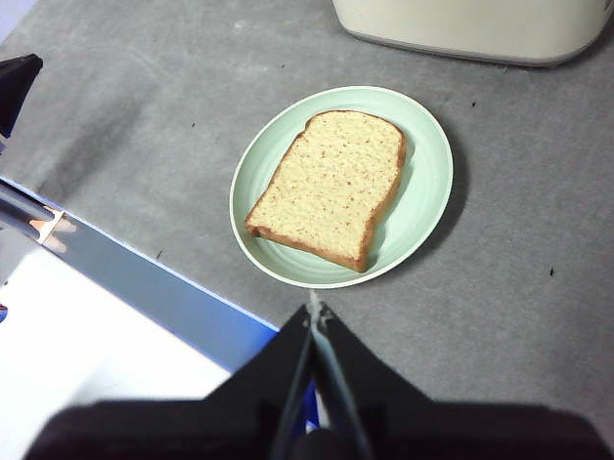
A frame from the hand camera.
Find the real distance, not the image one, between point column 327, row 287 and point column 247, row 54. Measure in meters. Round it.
I'd say 0.31 m.

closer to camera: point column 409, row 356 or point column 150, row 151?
Point column 409, row 356 is closest.

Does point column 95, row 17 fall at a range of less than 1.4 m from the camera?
yes

